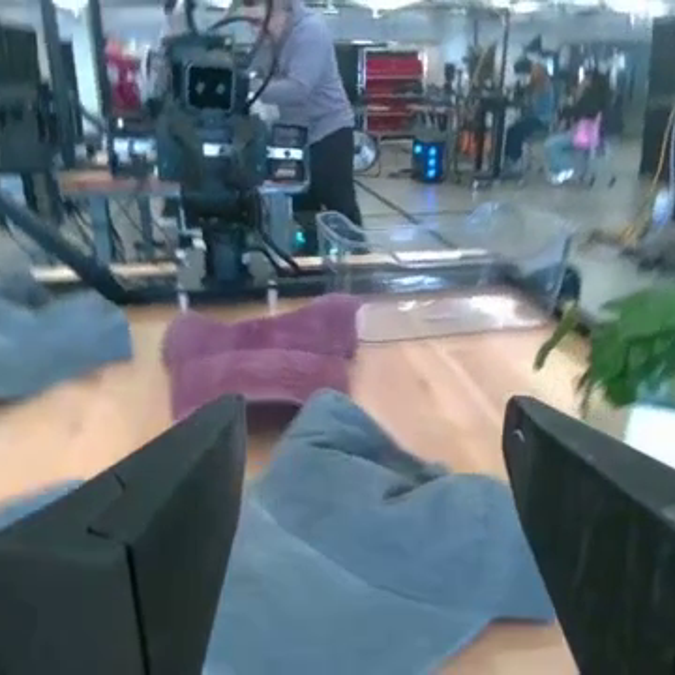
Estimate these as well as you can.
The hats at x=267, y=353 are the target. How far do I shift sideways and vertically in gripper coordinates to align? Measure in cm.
Aligning the claw with the hats at x=267, y=353 in gripper coordinates takes 5.4 cm left and 12.9 cm down.
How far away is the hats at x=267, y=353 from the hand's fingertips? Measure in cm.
The fingertips are 38.6 cm from the hats at x=267, y=353.
